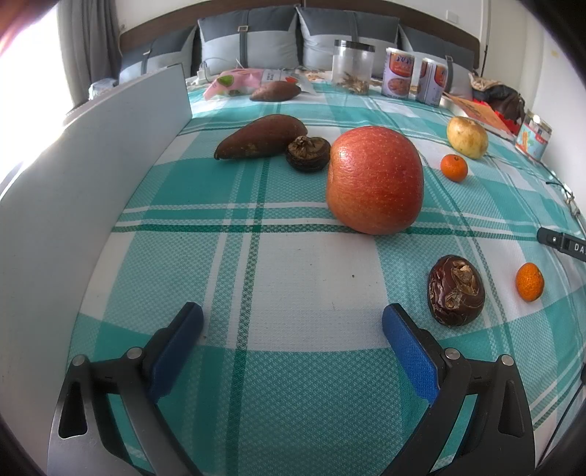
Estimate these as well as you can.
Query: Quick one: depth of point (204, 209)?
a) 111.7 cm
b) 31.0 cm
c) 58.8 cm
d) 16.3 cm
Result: d
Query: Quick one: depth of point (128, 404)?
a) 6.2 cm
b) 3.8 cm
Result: b
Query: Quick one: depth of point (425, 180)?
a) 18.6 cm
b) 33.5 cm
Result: a
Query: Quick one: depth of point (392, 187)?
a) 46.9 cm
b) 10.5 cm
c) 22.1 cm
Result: b
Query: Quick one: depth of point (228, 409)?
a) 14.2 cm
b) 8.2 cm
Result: b
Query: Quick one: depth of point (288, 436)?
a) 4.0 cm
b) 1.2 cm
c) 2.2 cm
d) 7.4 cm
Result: d
